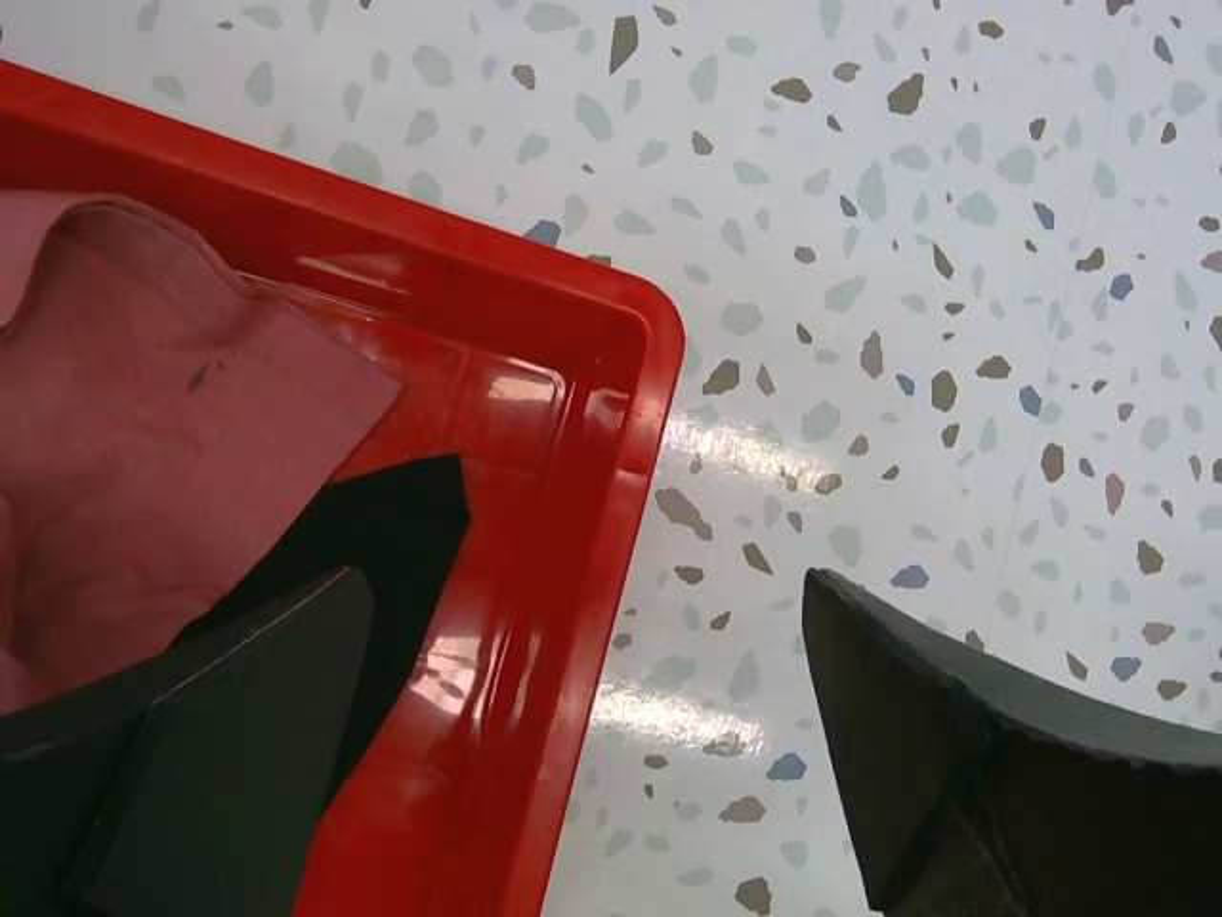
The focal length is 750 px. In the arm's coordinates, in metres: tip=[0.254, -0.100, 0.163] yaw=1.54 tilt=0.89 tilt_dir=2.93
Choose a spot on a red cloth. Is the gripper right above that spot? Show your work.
Red cloth: at (180, 409)
Going straight down, the gripper lands at: (512, 537)
Offset right in the picture ≈ -0.116 m
Offset up in the picture ≈ 0.045 m
Picture right, in the arm's axes = (cos(yaw), sin(yaw)) = (cos(1.54), sin(1.54)) = (0.031, 1.000)
Picture up, in the arm's axes = (-sin(yaw), cos(yaw)) = (-1.000, 0.031)
Move = offset right × picture right + offset up × picture up = -0.116 × (0.031, 1.000) + 0.045 × (-1.000, 0.031) = (-0.049, -0.115) m
Target = tip + move = (0.254, -0.100) + (-0.049, -0.115) = (0.205, -0.215) m
Distance to move = √((-0.049)² + (-0.115)²) = 0.125 m
Lined up (within 0.02 m)? 0.125 ≥ 0.02, so no
